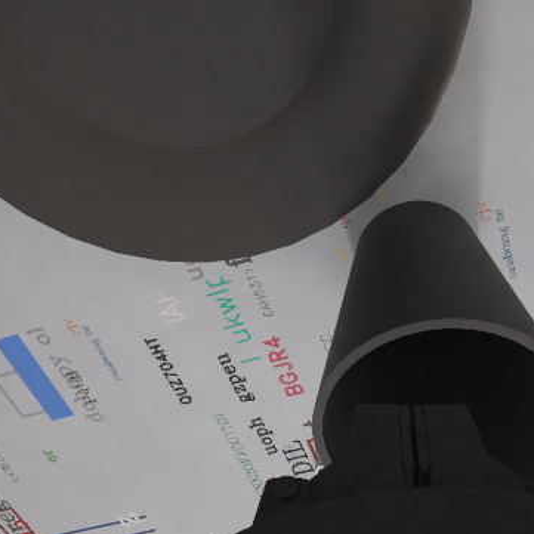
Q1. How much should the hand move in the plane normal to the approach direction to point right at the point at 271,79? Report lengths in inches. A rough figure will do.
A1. 2 inches to the left and 2 inches up should do it.

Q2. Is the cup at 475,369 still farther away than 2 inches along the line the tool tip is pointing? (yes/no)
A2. yes

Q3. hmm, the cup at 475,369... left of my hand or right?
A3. Right, I think.

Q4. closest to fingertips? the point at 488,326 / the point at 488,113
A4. That's the point at 488,326.

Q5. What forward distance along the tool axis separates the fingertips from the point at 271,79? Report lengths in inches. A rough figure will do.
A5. 6 inches along the approach axis.

